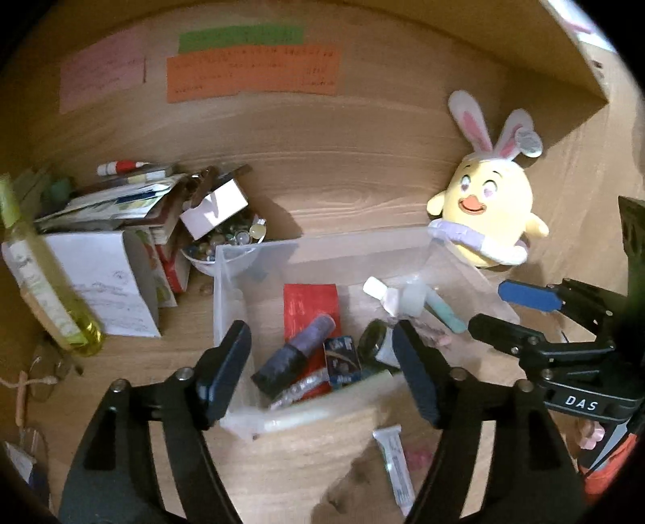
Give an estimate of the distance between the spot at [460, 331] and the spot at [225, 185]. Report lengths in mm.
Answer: 303
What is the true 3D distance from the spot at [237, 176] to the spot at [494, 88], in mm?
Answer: 453
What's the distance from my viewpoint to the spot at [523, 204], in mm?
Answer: 260
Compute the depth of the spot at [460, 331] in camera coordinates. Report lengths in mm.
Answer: 242
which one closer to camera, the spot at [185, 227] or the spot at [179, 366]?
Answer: spot at [179, 366]
